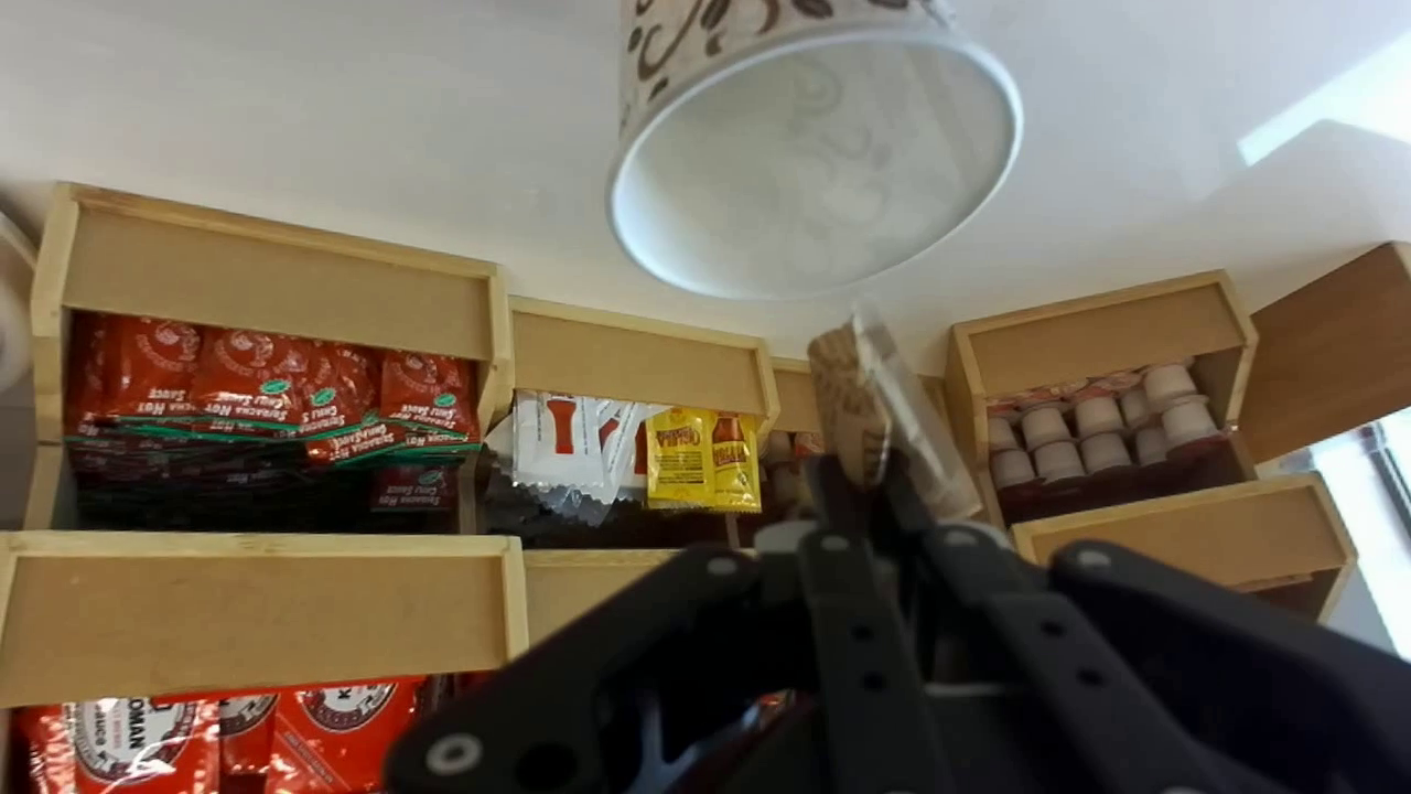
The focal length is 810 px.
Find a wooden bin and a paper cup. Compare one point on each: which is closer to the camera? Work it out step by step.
Wooden bin: pixel (149, 257), depth ≈ 30.7 cm
Paper cup: pixel (820, 122), depth ≈ 22.6 cm
Depths: 22.6 < 30.7
Answer: paper cup
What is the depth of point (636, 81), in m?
0.162
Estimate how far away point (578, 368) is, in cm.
41.6
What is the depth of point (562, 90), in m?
0.288
